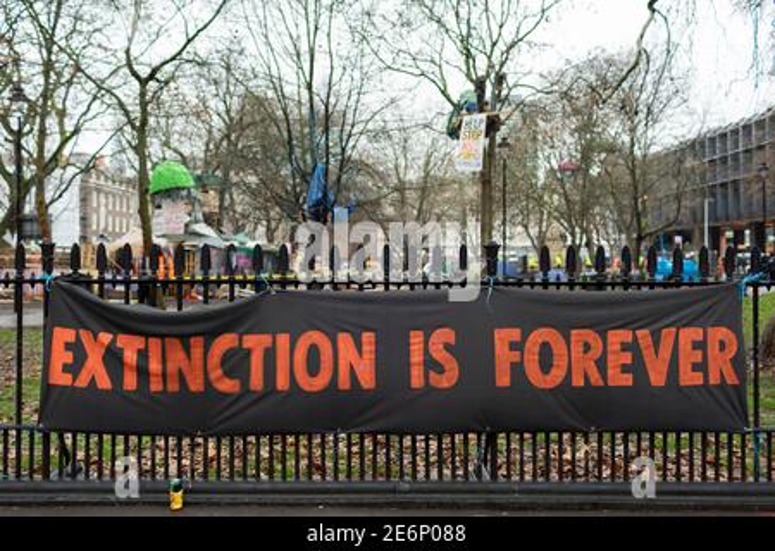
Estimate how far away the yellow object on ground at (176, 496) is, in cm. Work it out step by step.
Edges: (176, 477), (176, 511)
Physical size ≈ 25.0 cm
Size in the image = 511 − 477 = 34 px
Focal length ≈ 750 px
Depth = focal length × physical size ÷ size in the image = 750 × 25.0 ÷ 34 = 551.5 cm
